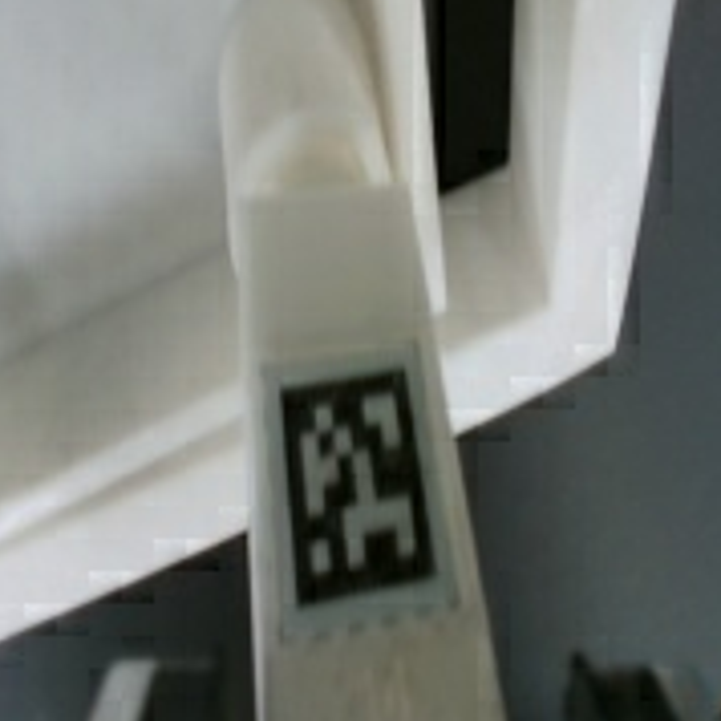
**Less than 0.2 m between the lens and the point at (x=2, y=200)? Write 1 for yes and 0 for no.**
1

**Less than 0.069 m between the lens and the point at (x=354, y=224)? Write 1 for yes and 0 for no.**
0

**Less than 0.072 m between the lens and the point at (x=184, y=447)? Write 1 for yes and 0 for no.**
0

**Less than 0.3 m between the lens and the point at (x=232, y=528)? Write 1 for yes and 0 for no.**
1

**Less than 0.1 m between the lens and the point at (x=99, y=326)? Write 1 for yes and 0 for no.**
0

